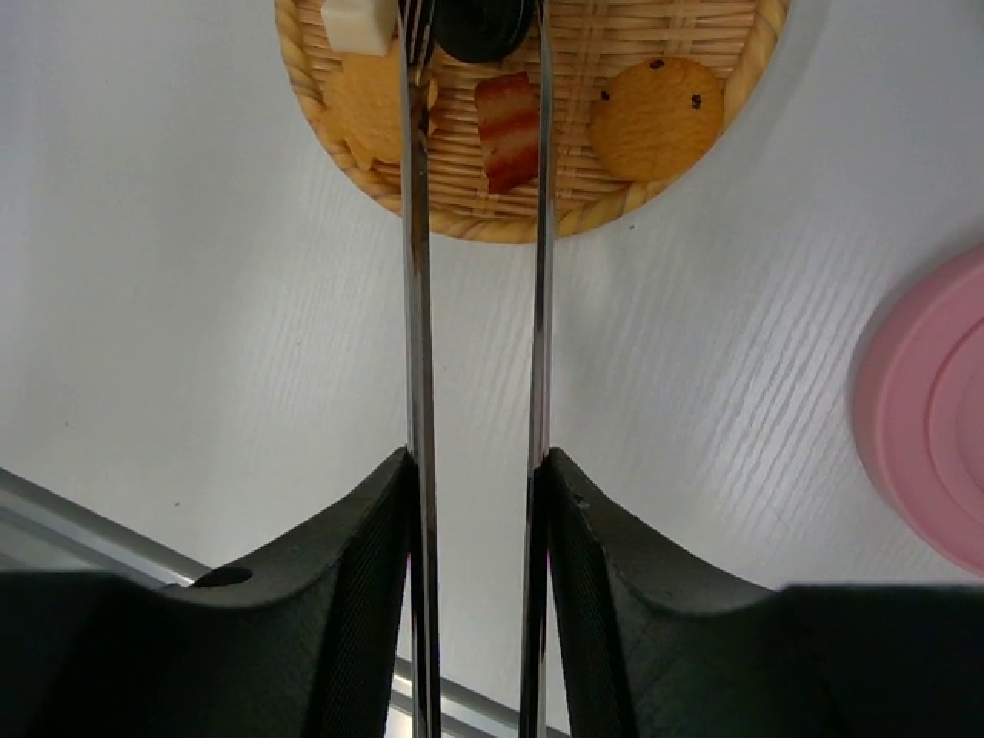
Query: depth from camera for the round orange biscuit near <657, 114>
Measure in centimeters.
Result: I'd say 19.1cm.
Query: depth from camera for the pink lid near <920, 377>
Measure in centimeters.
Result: I'd say 19.5cm.
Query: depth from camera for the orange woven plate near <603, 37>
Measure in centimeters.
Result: I'd say 20.6cm.
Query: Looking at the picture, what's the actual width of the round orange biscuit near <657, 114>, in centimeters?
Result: 4.2cm
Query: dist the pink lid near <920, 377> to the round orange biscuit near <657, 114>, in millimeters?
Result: About 121mm.
